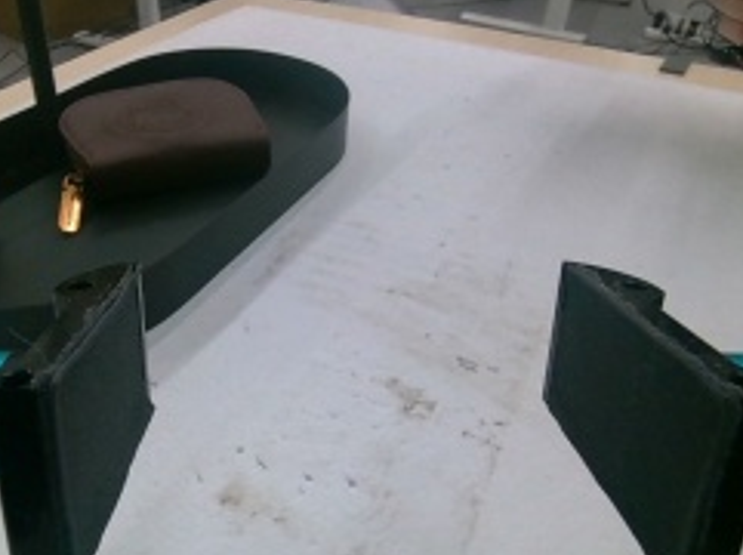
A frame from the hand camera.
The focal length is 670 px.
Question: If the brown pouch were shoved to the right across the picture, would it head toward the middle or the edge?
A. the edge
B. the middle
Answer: B.

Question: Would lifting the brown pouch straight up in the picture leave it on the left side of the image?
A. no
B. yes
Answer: B.

